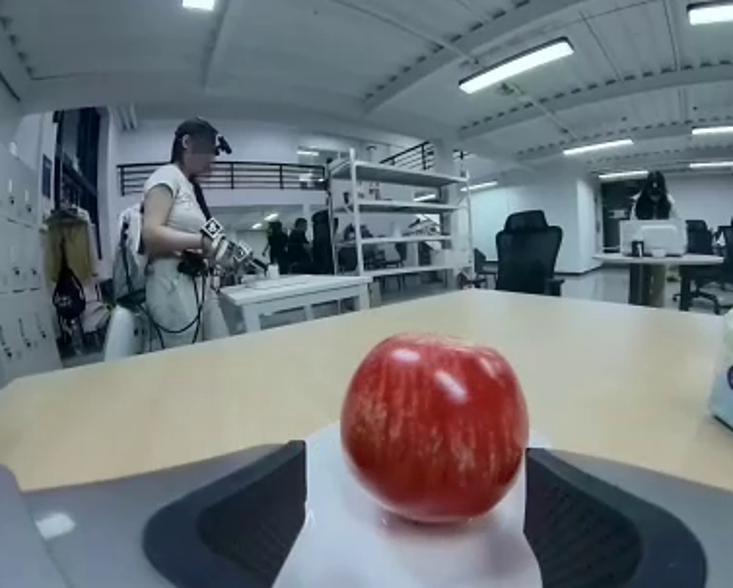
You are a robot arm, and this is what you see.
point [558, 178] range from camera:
4.11 m
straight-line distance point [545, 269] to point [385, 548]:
2.07 m
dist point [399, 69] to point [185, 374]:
3.51 m
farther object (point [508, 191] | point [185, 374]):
Point [508, 191]
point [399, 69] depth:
2.72 m
